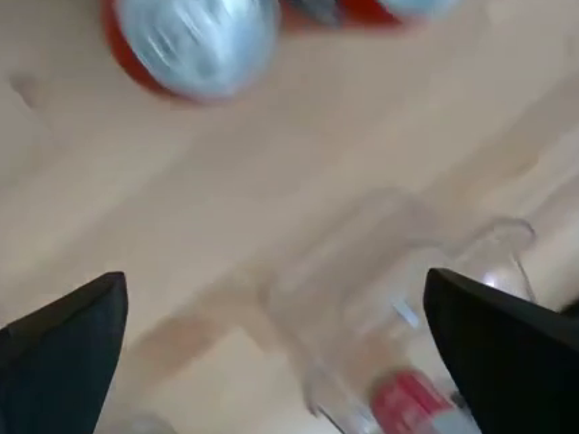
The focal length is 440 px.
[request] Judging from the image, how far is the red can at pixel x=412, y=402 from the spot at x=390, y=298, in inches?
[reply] Around 3.6 inches.
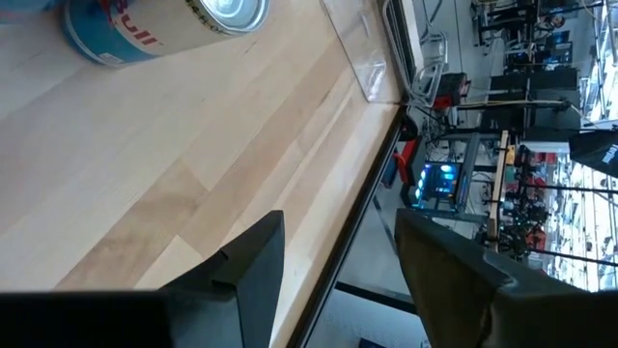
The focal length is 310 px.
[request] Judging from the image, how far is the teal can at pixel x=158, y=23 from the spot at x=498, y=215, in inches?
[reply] Around 128.2 inches.
